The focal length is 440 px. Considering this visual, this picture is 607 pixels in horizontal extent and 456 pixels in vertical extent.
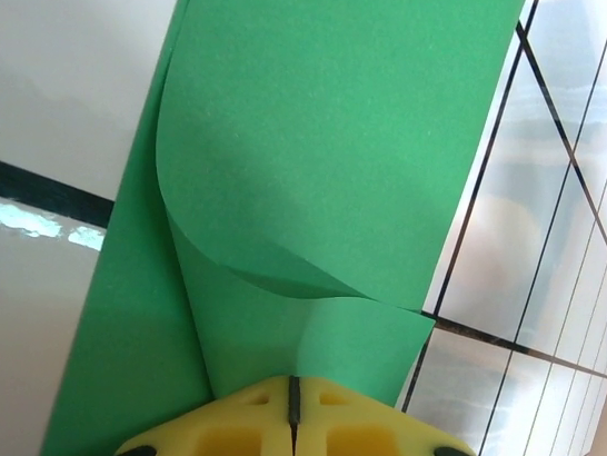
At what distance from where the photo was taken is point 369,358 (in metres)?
0.11

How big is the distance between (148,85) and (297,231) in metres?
0.04

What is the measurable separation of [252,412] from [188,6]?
0.210ft

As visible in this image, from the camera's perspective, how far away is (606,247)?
354 mm

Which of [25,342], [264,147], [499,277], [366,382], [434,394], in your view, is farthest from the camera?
[499,277]

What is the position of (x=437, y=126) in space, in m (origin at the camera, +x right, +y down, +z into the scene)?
(0.035, -0.027, 0.116)

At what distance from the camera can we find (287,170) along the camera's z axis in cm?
8.1

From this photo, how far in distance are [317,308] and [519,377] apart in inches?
7.69

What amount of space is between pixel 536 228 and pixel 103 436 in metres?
0.20

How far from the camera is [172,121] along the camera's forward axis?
0.06 meters

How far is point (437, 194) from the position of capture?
0.12m

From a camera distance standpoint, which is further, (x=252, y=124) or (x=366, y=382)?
(x=366, y=382)

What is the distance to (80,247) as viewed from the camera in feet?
0.19

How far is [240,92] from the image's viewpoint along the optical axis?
71mm

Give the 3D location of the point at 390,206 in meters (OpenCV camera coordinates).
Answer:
(0.021, -0.005, 0.108)

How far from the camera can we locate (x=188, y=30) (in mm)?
63

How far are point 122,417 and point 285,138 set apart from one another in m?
0.05

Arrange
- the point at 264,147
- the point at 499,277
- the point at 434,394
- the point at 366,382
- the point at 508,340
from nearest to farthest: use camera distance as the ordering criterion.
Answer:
the point at 264,147, the point at 366,382, the point at 434,394, the point at 499,277, the point at 508,340

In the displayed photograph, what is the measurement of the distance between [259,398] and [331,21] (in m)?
0.07

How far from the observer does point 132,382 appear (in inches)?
2.62

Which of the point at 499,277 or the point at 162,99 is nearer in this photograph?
the point at 162,99

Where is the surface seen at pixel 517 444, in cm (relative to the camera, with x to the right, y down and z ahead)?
(13.0, 13.1, 26.6)

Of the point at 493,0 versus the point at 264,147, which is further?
the point at 493,0
